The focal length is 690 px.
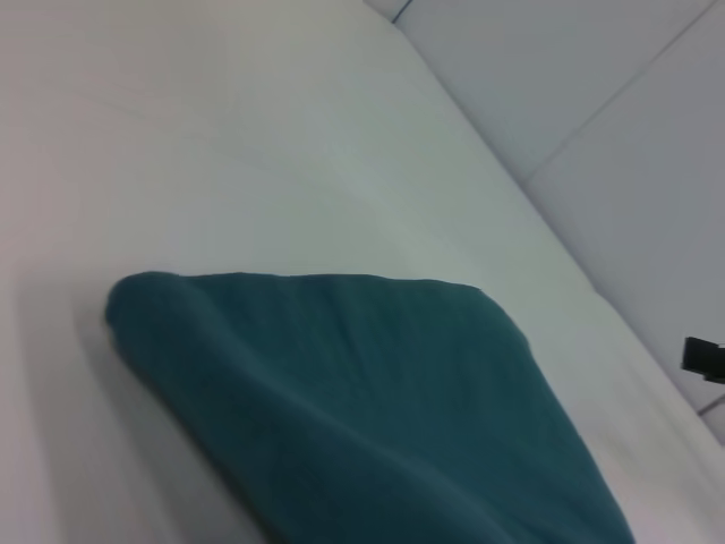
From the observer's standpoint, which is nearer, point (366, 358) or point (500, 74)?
point (366, 358)

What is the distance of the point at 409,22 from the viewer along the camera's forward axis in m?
1.156

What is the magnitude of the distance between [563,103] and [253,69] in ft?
1.845

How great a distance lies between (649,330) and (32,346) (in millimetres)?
780

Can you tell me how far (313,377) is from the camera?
1.027 ft

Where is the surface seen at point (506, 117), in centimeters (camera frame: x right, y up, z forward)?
(22.3, 23.4, 101.9)

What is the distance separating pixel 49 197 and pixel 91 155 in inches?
1.80

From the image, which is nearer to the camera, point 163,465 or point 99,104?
point 163,465

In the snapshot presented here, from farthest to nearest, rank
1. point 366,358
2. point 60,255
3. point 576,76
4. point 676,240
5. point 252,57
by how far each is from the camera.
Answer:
point 576,76 > point 676,240 > point 252,57 > point 366,358 > point 60,255

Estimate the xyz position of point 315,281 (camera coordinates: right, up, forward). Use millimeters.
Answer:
(-21, -3, 374)

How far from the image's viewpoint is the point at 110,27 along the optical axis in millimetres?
422

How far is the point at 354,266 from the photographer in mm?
430

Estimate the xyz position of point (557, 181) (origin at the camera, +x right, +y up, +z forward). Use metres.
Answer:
(0.279, 0.130, 0.953)

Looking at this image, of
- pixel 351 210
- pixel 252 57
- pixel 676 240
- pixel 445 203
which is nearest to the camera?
pixel 351 210

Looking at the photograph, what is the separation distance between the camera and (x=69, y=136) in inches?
12.51

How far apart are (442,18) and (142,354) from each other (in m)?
0.998

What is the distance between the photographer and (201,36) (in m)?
0.518

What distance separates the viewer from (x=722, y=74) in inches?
32.94

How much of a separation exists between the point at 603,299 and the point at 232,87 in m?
0.561

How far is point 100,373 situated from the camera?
23.6 centimetres

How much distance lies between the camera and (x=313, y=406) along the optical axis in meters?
0.278

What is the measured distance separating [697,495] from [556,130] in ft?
1.766

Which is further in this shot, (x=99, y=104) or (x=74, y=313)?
(x=99, y=104)
